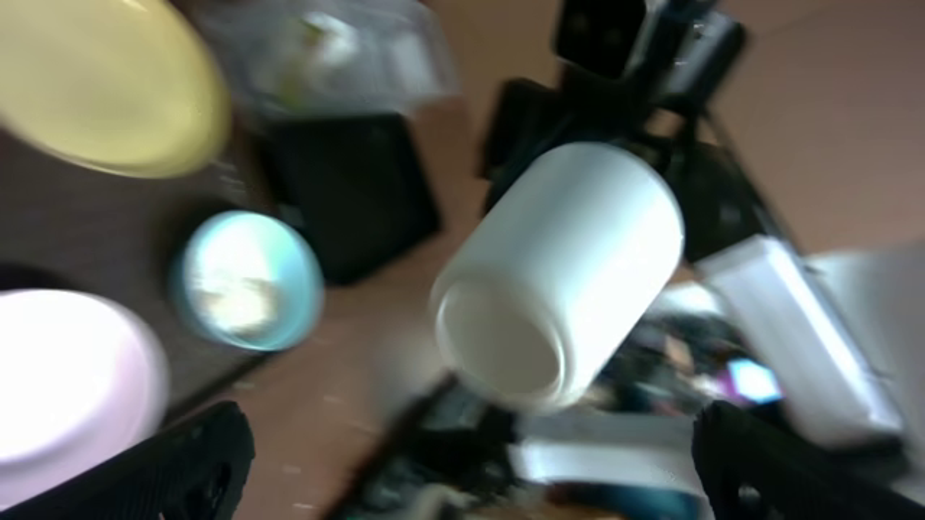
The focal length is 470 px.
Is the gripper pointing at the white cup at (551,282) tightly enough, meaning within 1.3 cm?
no
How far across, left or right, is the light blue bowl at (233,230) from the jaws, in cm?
20.5 cm left
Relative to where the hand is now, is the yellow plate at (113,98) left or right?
left
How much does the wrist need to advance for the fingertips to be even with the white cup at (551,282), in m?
0.047 m
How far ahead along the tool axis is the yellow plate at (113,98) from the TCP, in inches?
12.6 in
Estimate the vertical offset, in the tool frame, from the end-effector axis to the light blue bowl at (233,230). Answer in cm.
8.5 cm down
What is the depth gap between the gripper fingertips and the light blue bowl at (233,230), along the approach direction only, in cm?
31.1 cm
